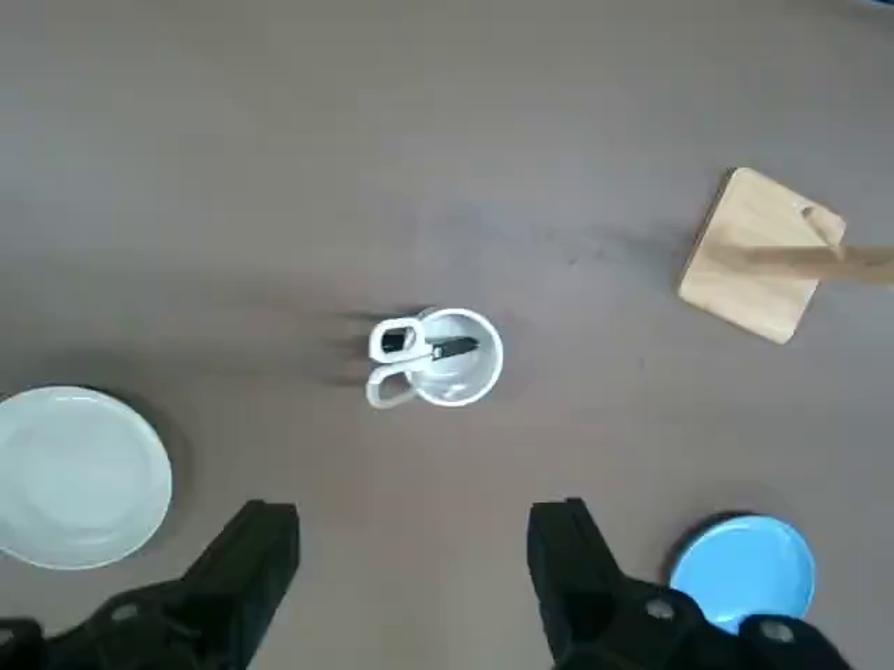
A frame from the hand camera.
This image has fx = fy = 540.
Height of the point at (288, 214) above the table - 0.0 inches
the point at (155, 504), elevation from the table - 0.7 inches
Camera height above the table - 23.1 inches
